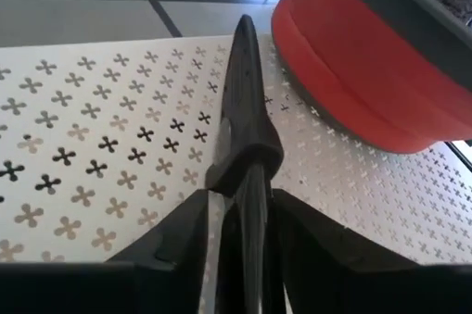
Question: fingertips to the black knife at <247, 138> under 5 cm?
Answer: yes

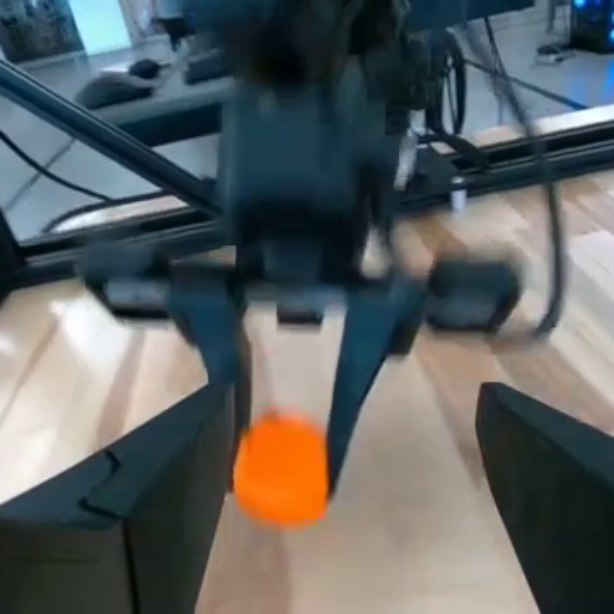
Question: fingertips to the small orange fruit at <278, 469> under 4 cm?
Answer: no

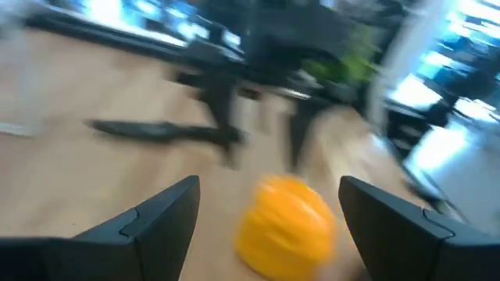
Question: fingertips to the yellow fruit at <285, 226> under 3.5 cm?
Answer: no

